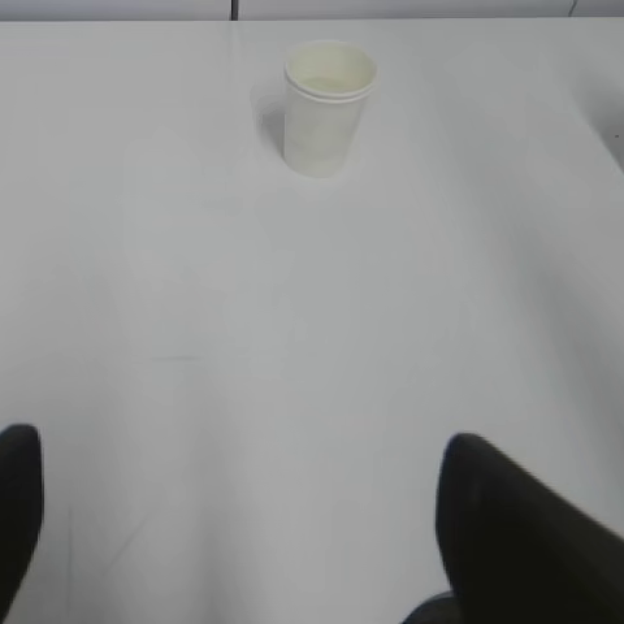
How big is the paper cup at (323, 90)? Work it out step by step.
Actual size ≈ 10.3 cm
Opposite edges: (297, 171), (340, 42)
Apparent size = sqrt((340 - 297)^2 + (171 - 42)^2) = 136 px
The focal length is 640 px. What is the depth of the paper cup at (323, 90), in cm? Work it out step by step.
Depth = focal length * actual size / apparent size = 640 * 10.3 / 136 = 48.5 cm
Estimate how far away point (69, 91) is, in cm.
58.5
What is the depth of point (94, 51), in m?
0.629
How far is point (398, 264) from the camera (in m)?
0.467
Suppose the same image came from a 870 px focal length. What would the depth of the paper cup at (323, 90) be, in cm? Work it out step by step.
Depth = focal length * actual size / apparent size = 870 * 10.3 / 136 = 65.9 cm
